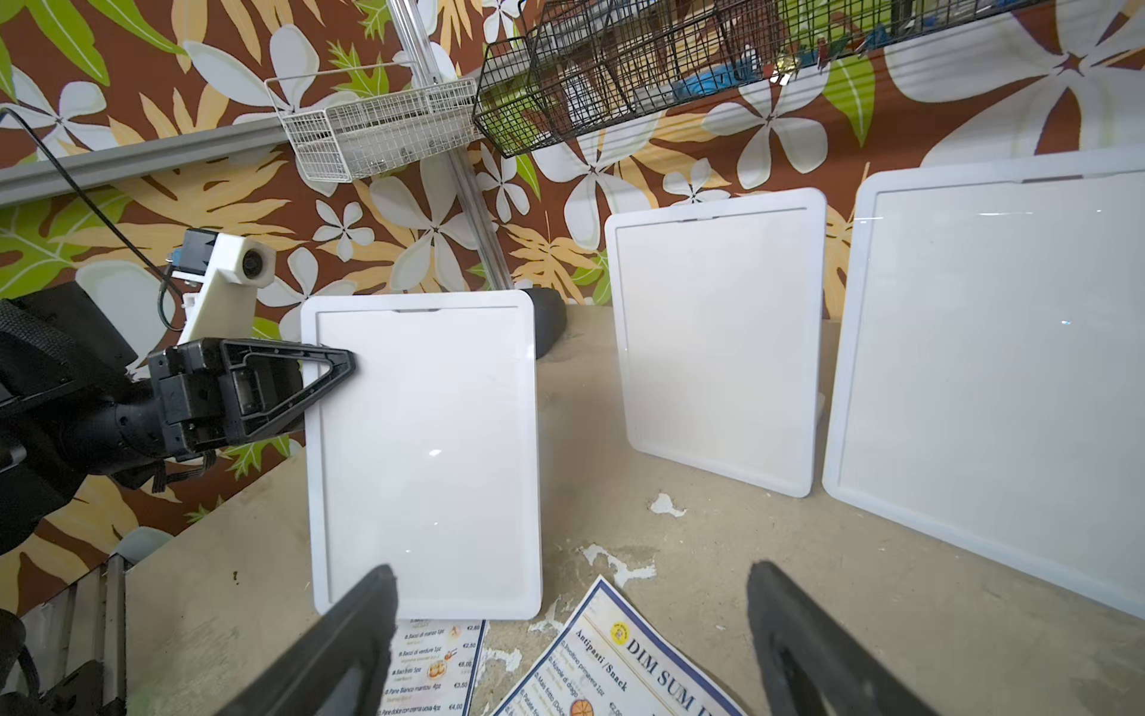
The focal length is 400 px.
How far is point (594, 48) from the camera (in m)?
0.546
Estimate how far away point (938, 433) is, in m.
0.254
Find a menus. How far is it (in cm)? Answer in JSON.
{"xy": [610, 669], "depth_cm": 26.5}
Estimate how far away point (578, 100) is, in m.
0.606
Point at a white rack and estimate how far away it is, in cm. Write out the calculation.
Position in the image: (352, 140)
Edges: (294, 149), (470, 119)
Apparent span = √((470 − 294)² + (149 − 119)²) = 179 px
Physical span ≈ 26.6 cm
Distance = focal length × physical span ÷ apparent span = 400 × 26.6 ÷ 179 = 59.4 cm
